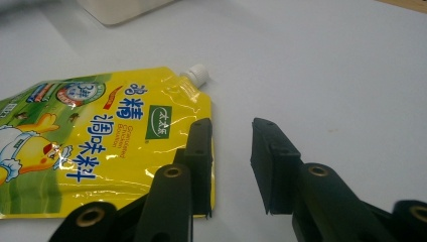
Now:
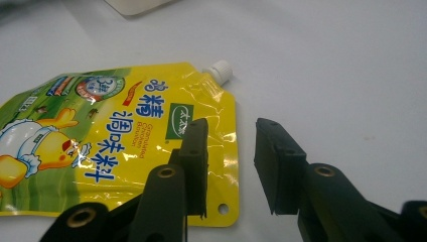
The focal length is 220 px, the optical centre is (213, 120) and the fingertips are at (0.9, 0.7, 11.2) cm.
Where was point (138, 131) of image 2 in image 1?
[119, 133]
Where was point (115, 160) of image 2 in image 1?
[96, 161]
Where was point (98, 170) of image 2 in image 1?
[79, 171]
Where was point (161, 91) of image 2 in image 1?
[141, 94]
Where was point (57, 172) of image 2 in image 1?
[39, 175]
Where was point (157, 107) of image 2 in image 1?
[137, 109]
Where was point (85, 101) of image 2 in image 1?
[66, 106]
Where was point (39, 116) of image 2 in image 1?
[19, 122]
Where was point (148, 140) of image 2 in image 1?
[129, 141]
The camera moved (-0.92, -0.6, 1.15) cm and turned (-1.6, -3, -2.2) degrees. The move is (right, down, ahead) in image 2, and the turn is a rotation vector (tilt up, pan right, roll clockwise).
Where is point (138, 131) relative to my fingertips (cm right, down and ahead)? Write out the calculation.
Match in image 1: (119, 133)
Lens distortion: small
Without the rotation = (119, 133) rotated by (1.6, 3, 2.2) degrees = (132, 123)
Disparity in y = 123 − 131 = -8 px, too small to triangulate
Estimated depth ≈ 16.8 cm
Right of the camera = (x − centre x) × depth ÷ focal length = (138 − 213) × 16.8 ÷ 220 = -5.7 cm
Down from the camera = (y − centre y) × depth ÷ focal length = (131 − 120) × 16.8 ÷ 220 = 0.8 cm
From the fingertips = (right, down, depth) − fingertips = (-5.7, 0.8, 16.8) − (0.9, 0.7, 11.2) = (-6.6, 0.1, 5.6) cm
If I closed now, would that point be between the fingertips? no
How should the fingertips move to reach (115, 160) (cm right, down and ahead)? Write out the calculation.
Match in image 1: (96, 161)
Lens distortion: small, but the point shifts too little to triangulate reliably
Estimated depth ≈ 15.0 cm
Right of the camera = (x − centre x) × depth ÷ focal length = (115 − 213) × 15.0 ÷ 220 = -6.7 cm
Down from the camera = (y − centre y) × depth ÷ focal length = (160 − 120) × 15.0 ÷ 220 = 2.7 cm
From the fingertips = (right, down, depth) − fingertips = (-6.7, 2.7, 15.0) − (0.9, 0.7, 11.2) = (-7.6, 2.0, 3.8) cm
If I closed now, would that point be between the fingertips? no
